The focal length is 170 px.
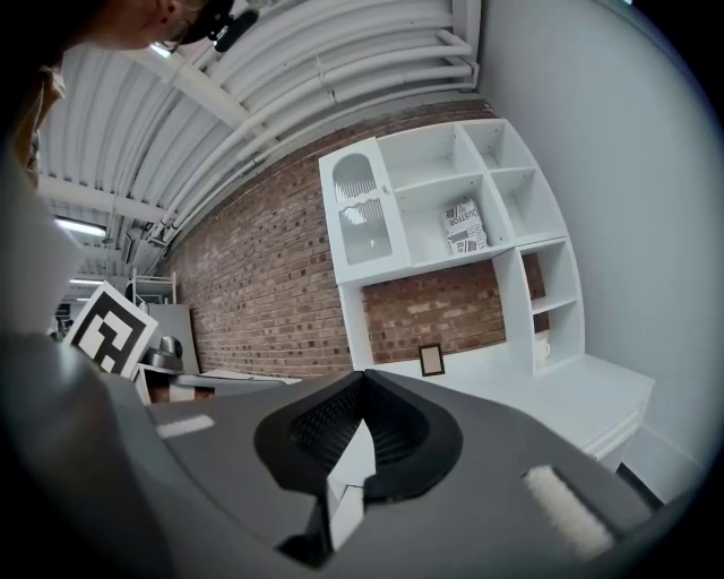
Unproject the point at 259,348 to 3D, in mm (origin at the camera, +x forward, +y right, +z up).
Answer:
(1175, -816, -518)

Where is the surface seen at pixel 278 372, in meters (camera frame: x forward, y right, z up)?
(1.109, -0.628, -0.667)

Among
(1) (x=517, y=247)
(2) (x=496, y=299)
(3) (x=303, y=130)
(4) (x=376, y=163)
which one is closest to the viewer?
(1) (x=517, y=247)

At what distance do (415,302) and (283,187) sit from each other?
1322 millimetres

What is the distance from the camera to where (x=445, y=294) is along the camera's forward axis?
837mm

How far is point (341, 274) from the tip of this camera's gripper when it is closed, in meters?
0.570

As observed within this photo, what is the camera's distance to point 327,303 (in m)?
1.029

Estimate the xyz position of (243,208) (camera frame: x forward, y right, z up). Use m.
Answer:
(1.335, -1.122, 0.704)

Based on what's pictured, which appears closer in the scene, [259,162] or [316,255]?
[316,255]

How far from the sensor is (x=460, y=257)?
556 millimetres

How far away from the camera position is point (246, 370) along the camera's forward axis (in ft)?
3.988

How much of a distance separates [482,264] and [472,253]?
0.341 metres

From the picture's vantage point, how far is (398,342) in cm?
89.2

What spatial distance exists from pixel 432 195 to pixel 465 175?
16.3cm

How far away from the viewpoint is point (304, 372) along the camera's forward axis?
1.048m

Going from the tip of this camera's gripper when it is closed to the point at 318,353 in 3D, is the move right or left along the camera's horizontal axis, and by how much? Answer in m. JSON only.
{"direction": "left", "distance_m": 0.279}

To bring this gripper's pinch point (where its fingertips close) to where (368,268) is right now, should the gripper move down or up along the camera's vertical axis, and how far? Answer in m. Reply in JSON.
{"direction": "up", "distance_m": 0.109}

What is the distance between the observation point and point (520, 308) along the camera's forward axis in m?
0.520

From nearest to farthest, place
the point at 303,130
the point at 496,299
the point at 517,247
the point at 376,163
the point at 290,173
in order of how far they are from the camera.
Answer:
the point at 517,247, the point at 376,163, the point at 496,299, the point at 303,130, the point at 290,173

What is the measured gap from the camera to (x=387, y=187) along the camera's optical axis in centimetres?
62.3

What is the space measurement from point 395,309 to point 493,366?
0.564 m

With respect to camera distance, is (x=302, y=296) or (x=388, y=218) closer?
(x=388, y=218)

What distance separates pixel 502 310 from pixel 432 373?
45.5cm

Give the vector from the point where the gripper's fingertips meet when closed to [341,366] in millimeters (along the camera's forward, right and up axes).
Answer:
(875, -128, -463)

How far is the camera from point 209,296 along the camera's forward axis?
142.4cm

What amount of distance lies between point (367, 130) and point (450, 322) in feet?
4.724

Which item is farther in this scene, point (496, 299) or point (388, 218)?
point (496, 299)
